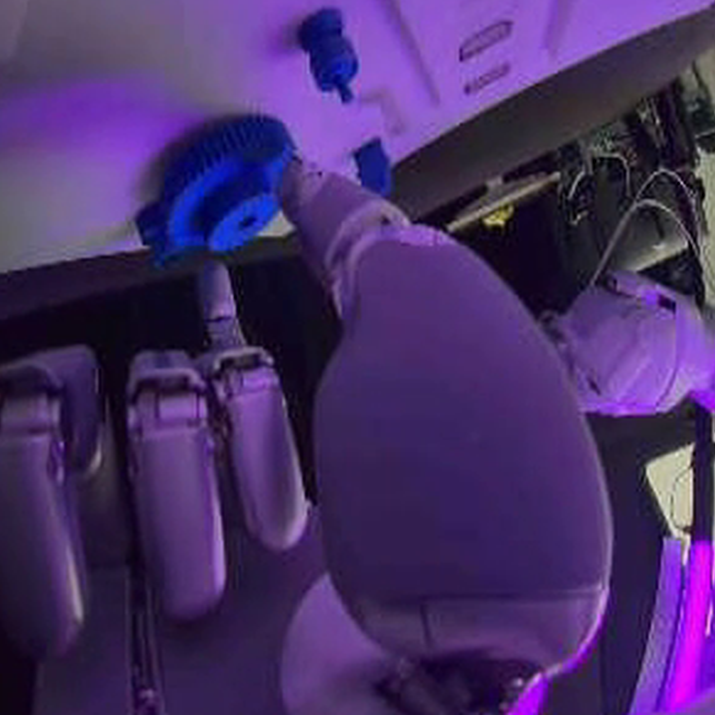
Say which is more distant from the camera: pixel (367, 126) or pixel (45, 180).
Looks like pixel (367, 126).

Which of the two, pixel (512, 25) or pixel (190, 89), is further from the camera?
Looks like pixel (512, 25).

Quick one: pixel (448, 8) or pixel (372, 163), which is farther out from the camera?
Pixel (372, 163), by depth.

Measure pixel (136, 256) to pixel (45, 180), straight line. Give it in cm.
About 12.2 centimetres, straight-line.

Estimate how far from the lens pixel (136, 256) is. Give it in cm.
It's roughly 17.9 centimetres from the lens.

